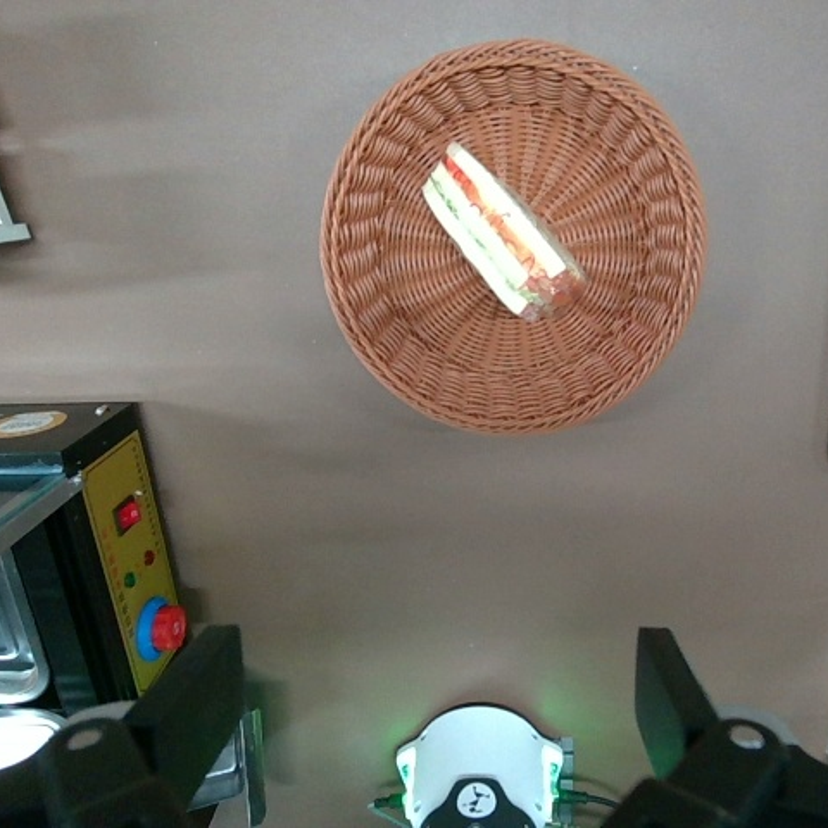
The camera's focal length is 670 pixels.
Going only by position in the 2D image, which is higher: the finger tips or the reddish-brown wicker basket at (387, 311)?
the reddish-brown wicker basket at (387, 311)

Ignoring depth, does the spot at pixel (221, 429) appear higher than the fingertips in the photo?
yes

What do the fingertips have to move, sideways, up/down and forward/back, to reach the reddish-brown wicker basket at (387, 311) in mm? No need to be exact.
75 to the left, 78 up and 415 forward

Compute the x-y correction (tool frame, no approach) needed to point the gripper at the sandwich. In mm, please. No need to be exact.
17 to the right and 132 up

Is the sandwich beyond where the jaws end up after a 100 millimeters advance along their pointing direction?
yes

